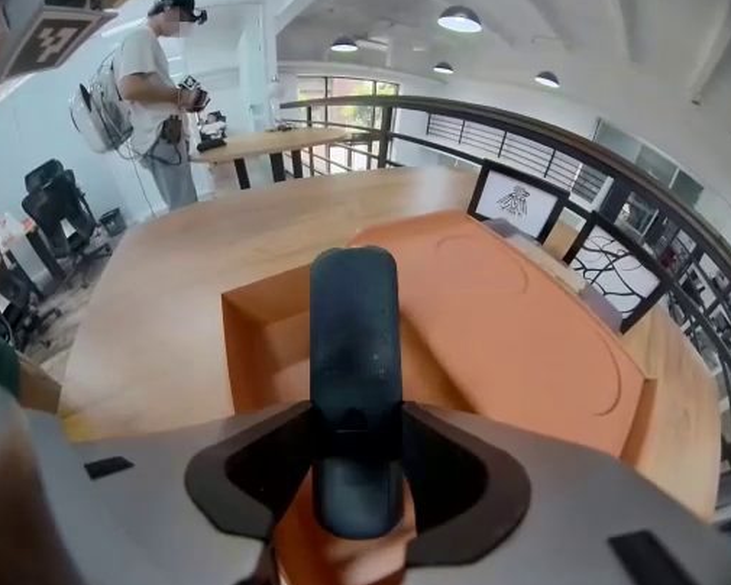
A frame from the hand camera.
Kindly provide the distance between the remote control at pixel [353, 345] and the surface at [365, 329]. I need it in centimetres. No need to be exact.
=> approx 1 cm
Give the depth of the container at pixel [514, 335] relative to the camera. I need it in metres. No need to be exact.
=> 0.13 m from the camera.
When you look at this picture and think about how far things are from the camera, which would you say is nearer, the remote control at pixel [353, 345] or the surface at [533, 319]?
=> The remote control at pixel [353, 345] is in front.
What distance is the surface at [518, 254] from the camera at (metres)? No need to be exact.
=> Roughly 0.19 m.
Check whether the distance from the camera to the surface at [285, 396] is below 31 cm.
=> yes
